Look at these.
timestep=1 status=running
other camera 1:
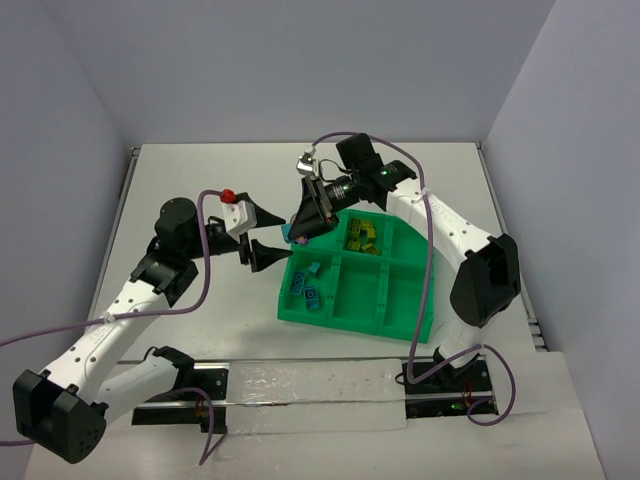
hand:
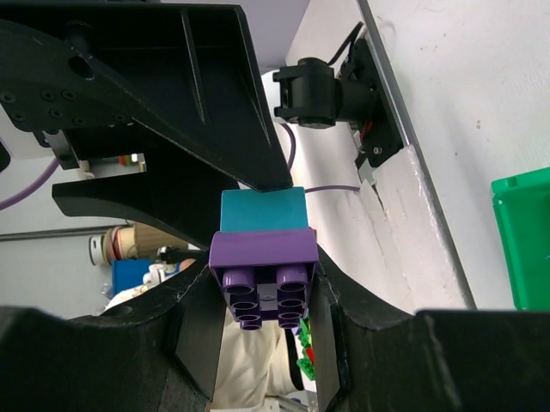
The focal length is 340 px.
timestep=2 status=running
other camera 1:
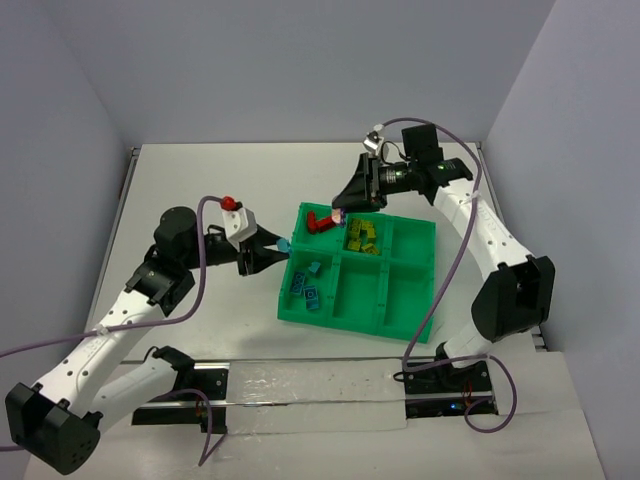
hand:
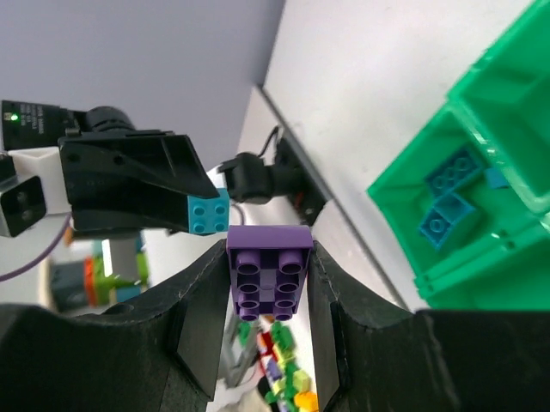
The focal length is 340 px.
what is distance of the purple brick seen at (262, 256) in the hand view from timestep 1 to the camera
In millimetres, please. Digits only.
106
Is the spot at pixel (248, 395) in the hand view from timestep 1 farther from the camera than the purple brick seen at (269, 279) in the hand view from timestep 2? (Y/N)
Y
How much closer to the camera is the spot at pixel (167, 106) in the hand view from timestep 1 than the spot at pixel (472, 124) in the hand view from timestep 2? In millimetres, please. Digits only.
139
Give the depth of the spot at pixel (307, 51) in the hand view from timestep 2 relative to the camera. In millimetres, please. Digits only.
615
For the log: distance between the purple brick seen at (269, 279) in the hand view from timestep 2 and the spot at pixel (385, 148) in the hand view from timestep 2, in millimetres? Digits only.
370
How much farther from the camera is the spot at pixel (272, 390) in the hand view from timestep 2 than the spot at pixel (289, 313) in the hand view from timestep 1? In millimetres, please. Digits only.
709
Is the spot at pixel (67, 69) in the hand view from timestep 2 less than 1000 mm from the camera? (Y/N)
Y
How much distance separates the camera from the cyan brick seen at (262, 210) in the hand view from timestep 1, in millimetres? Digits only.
125
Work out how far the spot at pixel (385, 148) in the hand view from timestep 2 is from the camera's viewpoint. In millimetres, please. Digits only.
462
